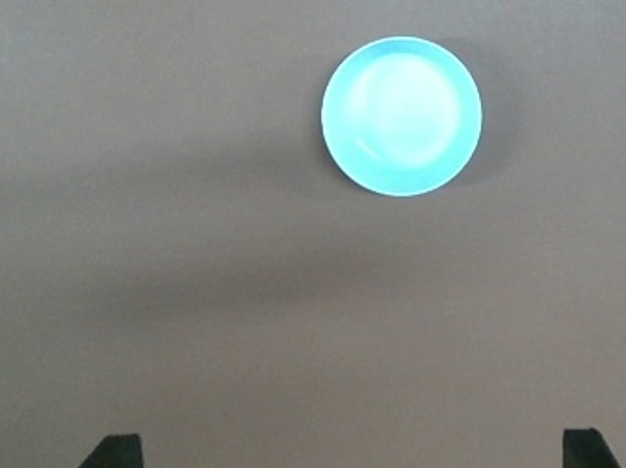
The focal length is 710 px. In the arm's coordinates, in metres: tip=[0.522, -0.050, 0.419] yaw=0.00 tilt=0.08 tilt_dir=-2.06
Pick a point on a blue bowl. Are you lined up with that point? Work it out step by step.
Blue bowl: pixel (402, 107)
Where the gripper would land: (403, 159)
Offset right in the picture ≈ 0.001 m
Offset up in the picture ≈ 0.042 m
Picture right, in the arm's axes = (cos(yaw), sin(yaw)) = (cos(0.00), sin(0.00)) = (1.000, 0.000)
Picture up, in the arm's axes = (-sin(yaw), cos(yaw)) = (0.000, 1.000)
Move = offset right * picture right + offset up * picture up = 0.001 * (1.000, 0.000) + 0.042 * (0.000, 1.000) = (0.001, 0.042) m
Goal = tip + move = (0.522, -0.050) + (0.001, 0.042) = (0.523, -0.008) m
Length of the move = sqrt(0.001^2 + 0.042^2) = 0.042 m
Lined up (within 0.02 m)? 0.042 >= 0.02, so no
